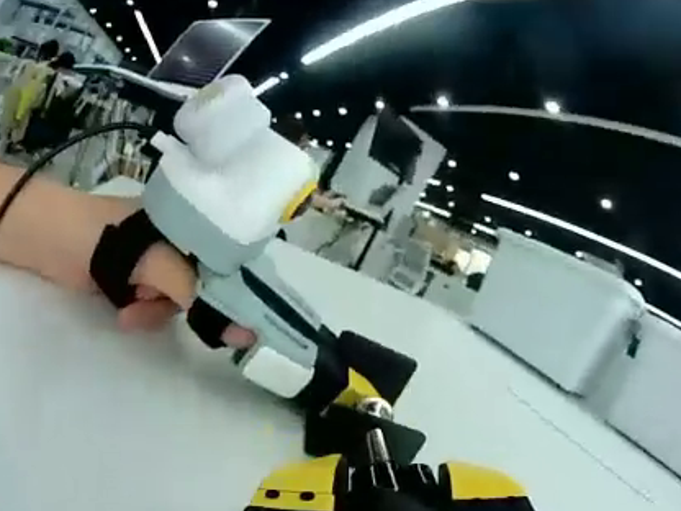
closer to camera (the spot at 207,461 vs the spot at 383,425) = the spot at 207,461
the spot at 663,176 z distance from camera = 241.3 cm
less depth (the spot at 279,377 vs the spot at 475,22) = the spot at 279,377
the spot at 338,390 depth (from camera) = 16.4 cm
